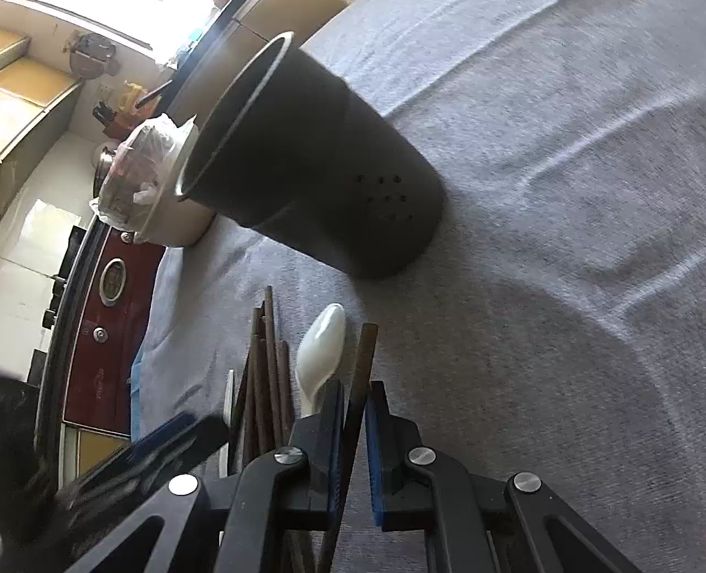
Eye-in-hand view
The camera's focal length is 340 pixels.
<question>Please determine whether the spot at pixel (552, 103) is closer to the camera than the spot at pixel (597, 335). Return a boolean.</question>
<answer>False</answer>
<question>distance camera the spot at pixel (156, 132)
In metres, please. Reply in plain English.</question>
<answer>The camera is separated from the spot at pixel (156, 132) by 0.344 m.</answer>
<question>Say which is nearer to the lens: the spot @ (322, 158) or the dark red appliance @ (105, 330). Reply in plain English.</question>
<answer>Measured from the camera, the closer of the spot @ (322, 158) and the dark red appliance @ (105, 330) is the spot @ (322, 158).</answer>
<question>What is the depth value of the spot at pixel (211, 405)? In metres, please. Reply in plain English.</question>
<answer>The range from the camera to the spot at pixel (211, 405) is 0.256 m.</answer>
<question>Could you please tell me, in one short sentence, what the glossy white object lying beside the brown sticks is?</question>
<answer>It is a white spoon.</answer>
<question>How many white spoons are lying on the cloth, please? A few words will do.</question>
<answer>One white spoon.</answer>
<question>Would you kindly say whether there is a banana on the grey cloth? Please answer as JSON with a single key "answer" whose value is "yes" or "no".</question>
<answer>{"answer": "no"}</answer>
